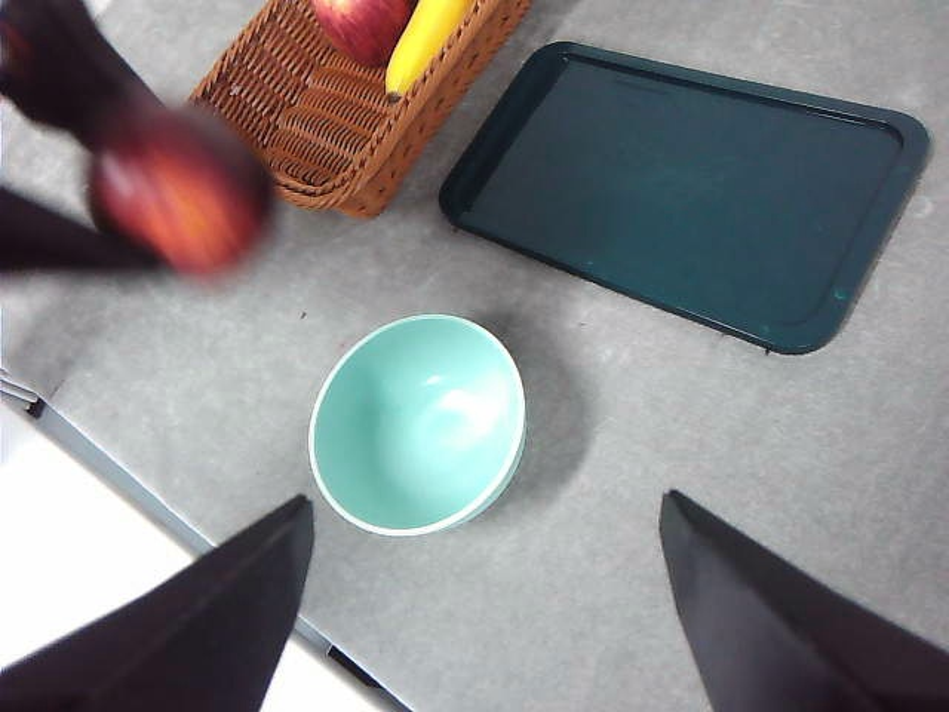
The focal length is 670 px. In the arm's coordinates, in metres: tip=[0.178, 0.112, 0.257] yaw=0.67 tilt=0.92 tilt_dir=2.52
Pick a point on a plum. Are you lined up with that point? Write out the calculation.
Plum: pixel (180, 187)
Going straight down, the gripper lands at: (652, 643)
Offset right in the image ≈ -0.089 m
Offset up in the image ≈ 0.096 m
Image right, in the arm's axes = (cos(yaw), sin(yaw)) = (cos(0.67), sin(0.67)) = (0.784, 0.621)
Image up, in the arm's axes = (-sin(yaw), cos(yaw)) = (-0.621, 0.784)
Move = offset right * image right + offset up * image up = -0.089 * (0.784, 0.621) + 0.096 * (-0.621, 0.784) = (-0.129, 0.020) m
Goal = tip + move = (0.178, 0.112) + (-0.129, 0.020) = (0.049, 0.132) m
Distance to move = sqrt((-0.129)^2 + 0.020^2) = 0.131 m
Lined up (within 0.02 m)? 0.131 >= 0.02, so no
